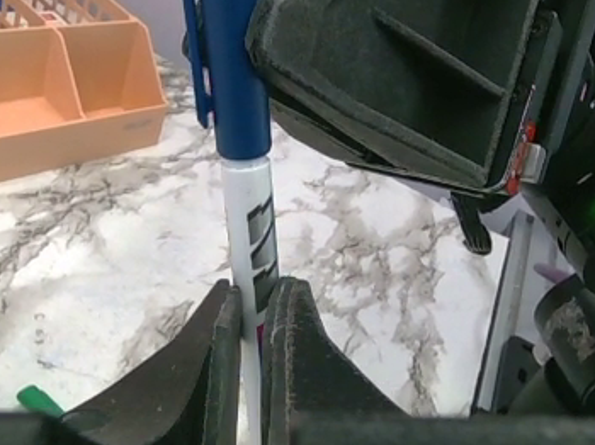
Q1. Using depth, how far is the point at <58, 396> from the point at <308, 337>? Tell me briefly.
A1. Best guess: 30.7cm.

Q2. How far is the point at <349, 97> from me, looking through this camera? Answer in a sentence.
A2. I'd say 13.6cm.

Q3. Estimate how far from the lens the point at <315, 333> is. Tell me briefly.
A3. 10.9cm or so.

Q4. Looking at this photo, would you say the point at <568, 53> is nearer to the camera than the point at <413, 135>? Yes or no?
A4. no

Q5. What's the camera-distance offset of the point at <152, 296> beyond the point at <308, 337>? Tell me briefly.
A5. Approximately 34.4cm.

Q6. How far apart are the point at <349, 97> and the point at <152, 296> in real space, point to point? Tell me briefly.
A6. Close to 34.2cm.

Q7. Roughly how far is the point at <315, 333> from the point at <413, 135> in the actual scene? Tell me briefly.
A7. Straight line: 6.0cm.

Q8. Tell me the distance from the viewpoint to the point at <58, 396>. Answer in a sentence.
A8. It's 37.1cm away.

